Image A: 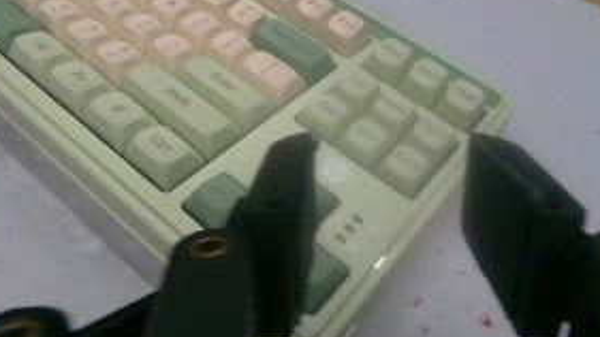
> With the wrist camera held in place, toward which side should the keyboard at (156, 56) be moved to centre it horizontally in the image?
right
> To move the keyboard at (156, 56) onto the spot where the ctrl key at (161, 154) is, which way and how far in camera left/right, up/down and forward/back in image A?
right: 1.6 cm, down: 4.1 cm, back: 3.3 cm
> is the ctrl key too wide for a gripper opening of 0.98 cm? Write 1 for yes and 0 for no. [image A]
1
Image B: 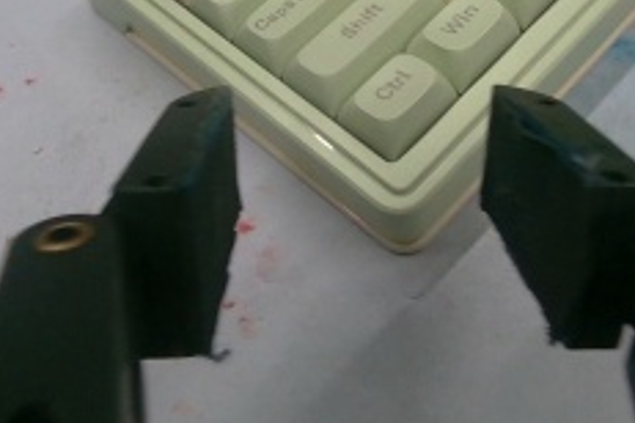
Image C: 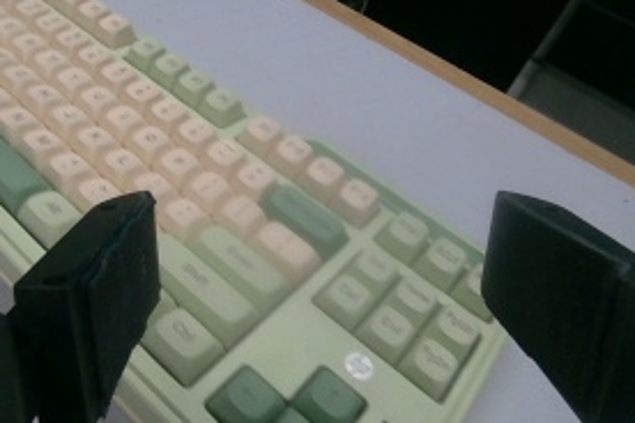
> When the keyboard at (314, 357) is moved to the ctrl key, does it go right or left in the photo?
left
